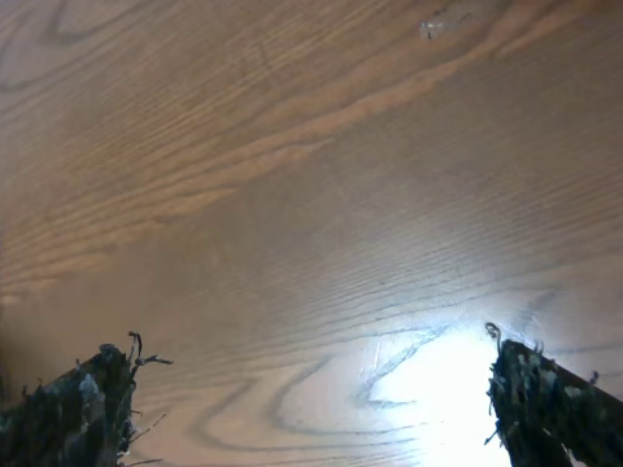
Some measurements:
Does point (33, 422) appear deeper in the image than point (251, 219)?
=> nope
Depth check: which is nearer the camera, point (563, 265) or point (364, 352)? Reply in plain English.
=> Pretty sure it's point (563, 265).
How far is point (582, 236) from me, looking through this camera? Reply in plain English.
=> I'd estimate 0.311m.
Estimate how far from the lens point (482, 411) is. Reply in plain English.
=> I'd estimate 0.351m.
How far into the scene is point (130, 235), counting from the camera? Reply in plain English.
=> Looks like 0.450m.
